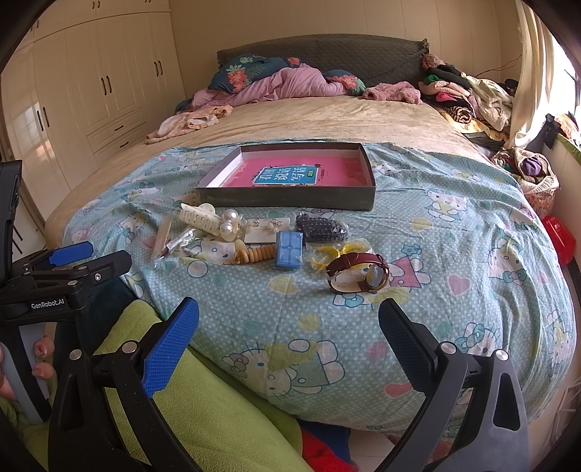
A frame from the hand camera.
Q1. How must the blue box at [289, 249] translate in the camera frame (left/right, up/down, forward/back) to arrive where the headboard at [339, 53] is? Report lengths in m. A rough figure will do.
A1. 0.46 right, 1.70 up, 1.22 forward

Q2. In the displayed image, does the headboard at [339, 53] lie down or up relative to the brown-strap watch?
A2. up

Q3. Looking at the picture, is the headboard at [339, 53] down or up from the earring card? Just say which.
A3. up

Q4. right or left: where does the earring card have to go to get to the brown-strap watch?
A4. right

Q5. Is the blue box at [289, 249] too wide for the robot's fingers, which open to 0.05m?
A5. Nope.

Q6. With the camera as the reference point, is the brown-strap watch farther or closer than the headboard at [339, 53]?
A6. closer

